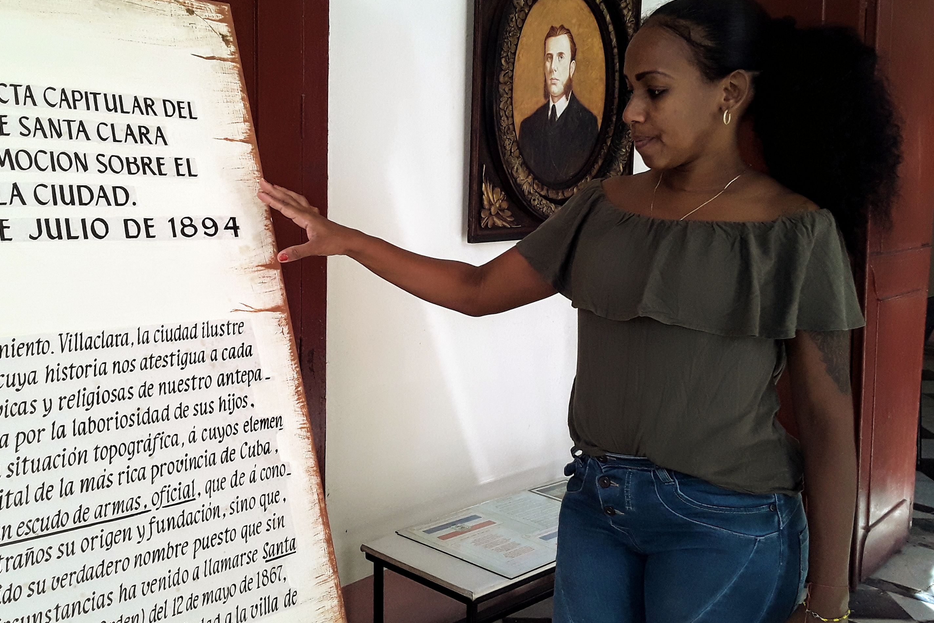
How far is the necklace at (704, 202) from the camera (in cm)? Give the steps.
Edge pixels: (659, 176), (741, 176)
Actual size ≈ 11.6 cm
Size in the image = 741 - 659 = 82 px
Focal length ≈ 960 px
Depth = focal length · actual size / size in the image = 960 · 11.6 / 82 = 135.8 cm
